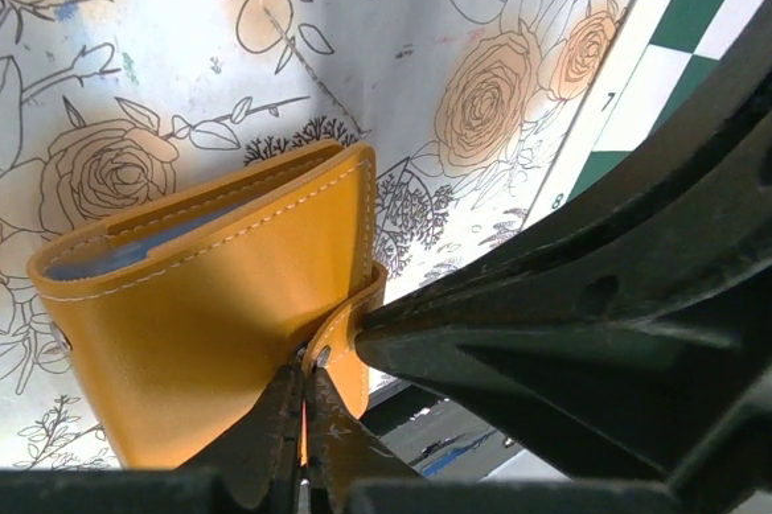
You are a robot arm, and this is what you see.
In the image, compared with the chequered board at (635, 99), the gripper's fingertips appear lower.
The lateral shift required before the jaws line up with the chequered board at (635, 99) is 11.8 centimeters right.
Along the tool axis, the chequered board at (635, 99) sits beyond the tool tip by 10.4 centimeters.
